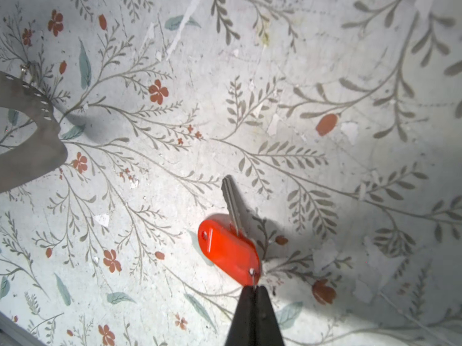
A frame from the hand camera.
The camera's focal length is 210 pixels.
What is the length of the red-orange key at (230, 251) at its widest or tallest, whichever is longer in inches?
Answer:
1.7 in.
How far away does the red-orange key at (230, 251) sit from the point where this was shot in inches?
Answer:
4.4 in.
